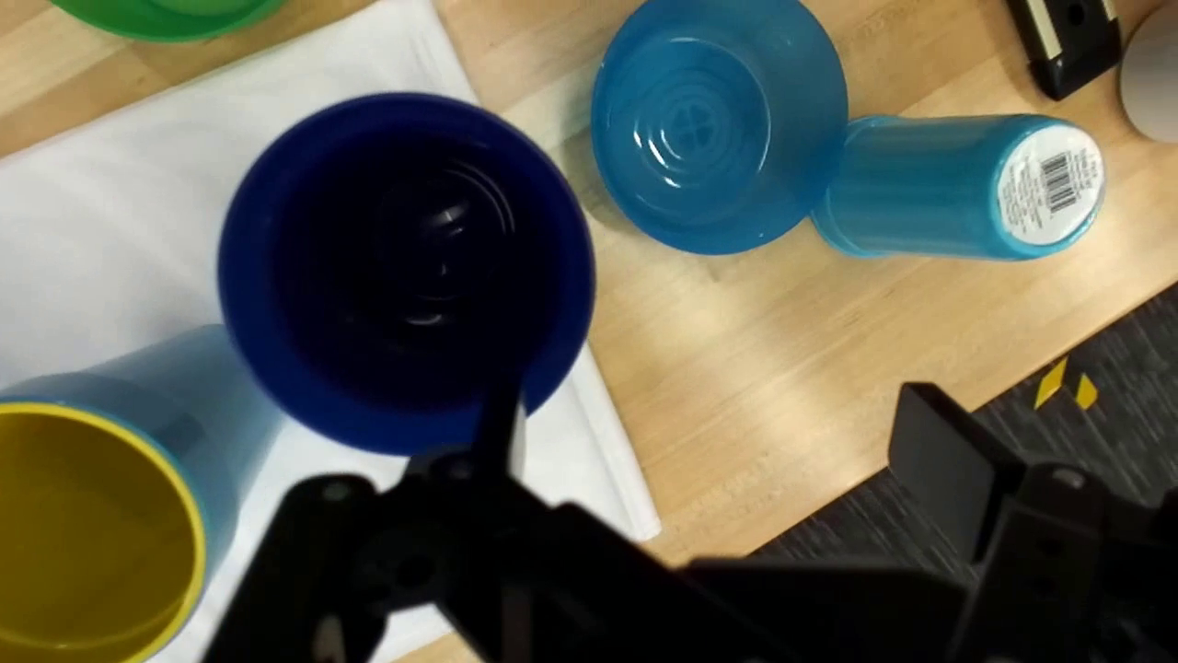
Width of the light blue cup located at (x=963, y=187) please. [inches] 2.3
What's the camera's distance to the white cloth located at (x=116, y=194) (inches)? 12.0
